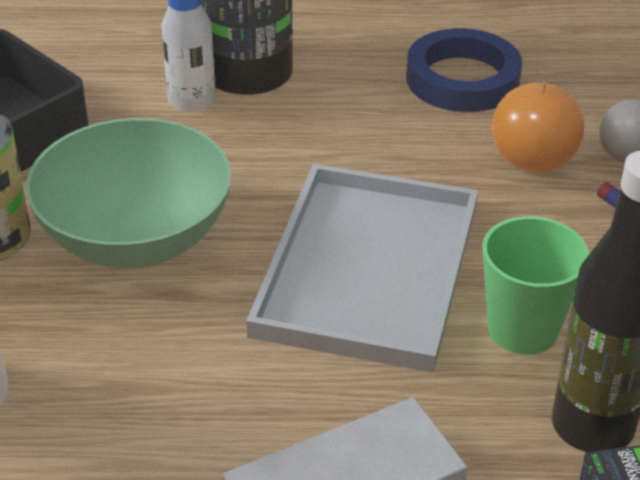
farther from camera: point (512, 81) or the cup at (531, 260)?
point (512, 81)

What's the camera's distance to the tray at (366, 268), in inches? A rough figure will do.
40

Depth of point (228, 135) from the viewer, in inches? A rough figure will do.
46

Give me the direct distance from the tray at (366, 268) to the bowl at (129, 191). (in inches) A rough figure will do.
9

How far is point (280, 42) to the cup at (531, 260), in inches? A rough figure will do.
14

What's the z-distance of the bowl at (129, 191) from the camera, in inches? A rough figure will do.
43

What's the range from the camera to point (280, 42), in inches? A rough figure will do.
47

